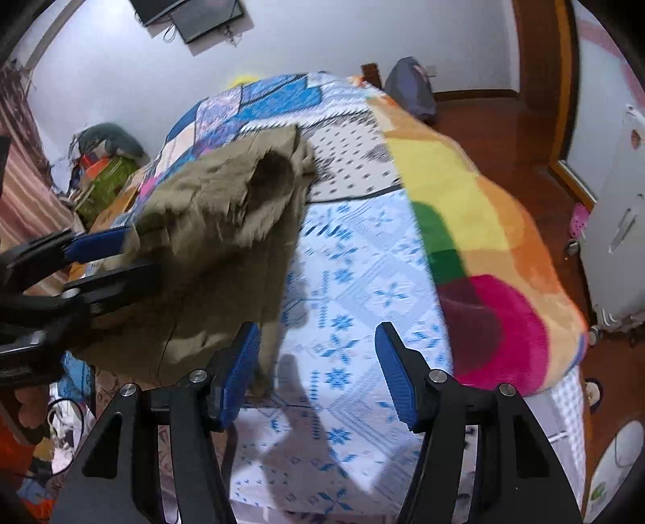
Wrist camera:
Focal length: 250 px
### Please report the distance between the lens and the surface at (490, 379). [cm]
9.9 centimetres

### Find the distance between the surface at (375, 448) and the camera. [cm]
10.6 centimetres

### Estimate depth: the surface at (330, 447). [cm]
11.2 centimetres

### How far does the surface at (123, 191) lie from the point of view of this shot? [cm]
92.2 centimetres

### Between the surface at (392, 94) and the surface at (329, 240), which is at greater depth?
the surface at (392, 94)

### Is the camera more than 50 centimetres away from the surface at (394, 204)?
no

